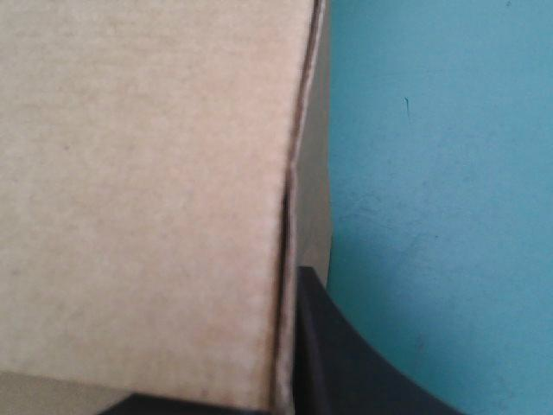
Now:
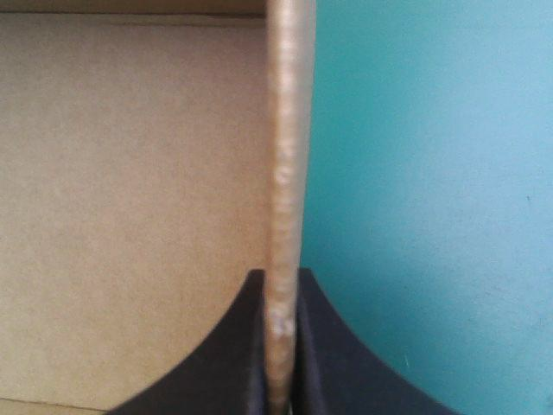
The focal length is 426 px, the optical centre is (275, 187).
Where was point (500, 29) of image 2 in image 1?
out of view
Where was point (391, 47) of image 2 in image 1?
out of view
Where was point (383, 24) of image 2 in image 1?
out of view
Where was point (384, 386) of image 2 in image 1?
on the gripper
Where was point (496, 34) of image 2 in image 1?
out of view
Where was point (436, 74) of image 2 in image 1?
out of view
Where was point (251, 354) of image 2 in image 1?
on the gripper
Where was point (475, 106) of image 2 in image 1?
out of view
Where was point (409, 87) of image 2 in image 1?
out of view
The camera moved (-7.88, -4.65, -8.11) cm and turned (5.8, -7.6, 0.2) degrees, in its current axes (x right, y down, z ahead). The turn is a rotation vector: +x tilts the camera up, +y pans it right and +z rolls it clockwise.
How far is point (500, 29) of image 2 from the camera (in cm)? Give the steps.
Same point in image 1: out of view, so can't triangulate
Depth ≈ 39.5 cm
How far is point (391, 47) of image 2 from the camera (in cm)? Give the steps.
Same point in image 1: out of view, so can't triangulate
Depth ≈ 43.5 cm
